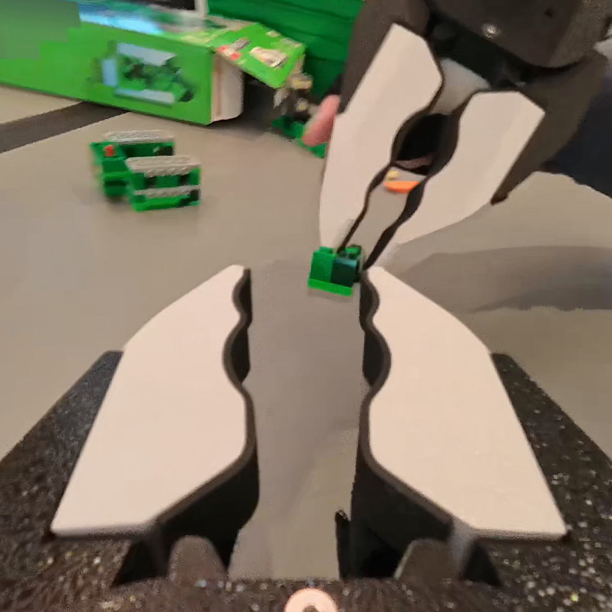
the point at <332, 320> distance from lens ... 266 millimetres.
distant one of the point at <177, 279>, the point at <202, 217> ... The point at <202, 217>.
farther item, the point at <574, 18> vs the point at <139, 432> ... The point at <574, 18>.
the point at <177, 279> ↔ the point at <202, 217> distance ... 81 millimetres.
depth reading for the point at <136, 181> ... 310 millimetres.
